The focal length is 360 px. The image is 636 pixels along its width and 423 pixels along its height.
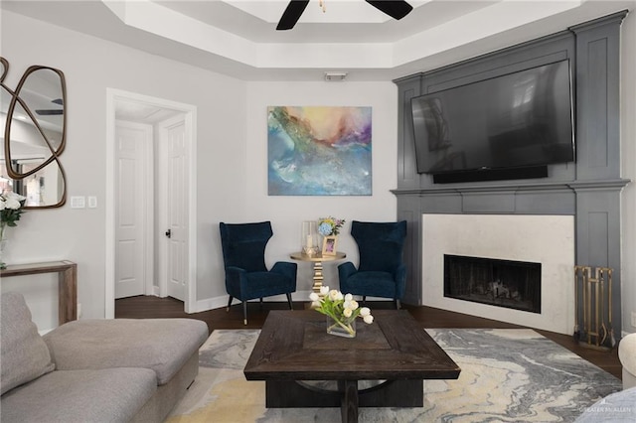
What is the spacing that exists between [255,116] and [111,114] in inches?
67.7

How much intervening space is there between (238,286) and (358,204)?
185 centimetres

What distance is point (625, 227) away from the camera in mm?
3188

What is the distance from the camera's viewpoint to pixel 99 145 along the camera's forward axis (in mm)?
3484

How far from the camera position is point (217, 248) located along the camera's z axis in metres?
4.48

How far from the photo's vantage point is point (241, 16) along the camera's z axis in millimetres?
3670

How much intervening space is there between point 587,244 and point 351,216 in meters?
2.49

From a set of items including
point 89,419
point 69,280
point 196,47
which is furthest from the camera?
point 196,47

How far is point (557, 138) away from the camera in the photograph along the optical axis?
11.2ft

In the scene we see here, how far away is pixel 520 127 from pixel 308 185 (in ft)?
8.04

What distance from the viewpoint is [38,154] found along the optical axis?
10.3ft

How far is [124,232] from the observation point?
4.95m

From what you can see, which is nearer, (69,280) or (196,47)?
(69,280)

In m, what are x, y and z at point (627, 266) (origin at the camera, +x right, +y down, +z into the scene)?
(2.74, 0.49, 3.20)

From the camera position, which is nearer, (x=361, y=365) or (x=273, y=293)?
(x=361, y=365)

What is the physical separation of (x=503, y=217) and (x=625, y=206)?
102cm

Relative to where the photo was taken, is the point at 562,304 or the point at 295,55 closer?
the point at 562,304

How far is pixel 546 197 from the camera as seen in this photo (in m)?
3.62

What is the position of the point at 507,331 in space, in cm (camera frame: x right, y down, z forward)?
(187, 118, 356)

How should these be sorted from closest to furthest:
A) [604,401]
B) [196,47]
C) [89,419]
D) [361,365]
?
[604,401] → [89,419] → [361,365] → [196,47]

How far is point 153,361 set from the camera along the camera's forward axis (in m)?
1.82

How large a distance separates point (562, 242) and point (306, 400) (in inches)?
116

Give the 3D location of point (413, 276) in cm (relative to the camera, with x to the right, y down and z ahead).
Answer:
(122, 82, 458)
